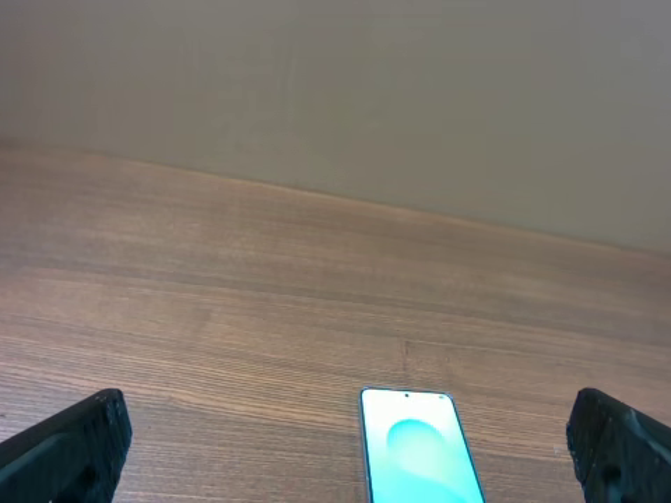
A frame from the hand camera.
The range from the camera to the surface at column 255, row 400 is 12.1 inches.
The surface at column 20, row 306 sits 13.6 inches from the camera.
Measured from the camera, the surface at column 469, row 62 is 21.0 inches away.
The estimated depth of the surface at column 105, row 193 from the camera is 20.3 inches.
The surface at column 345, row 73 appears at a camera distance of 21.5 inches.
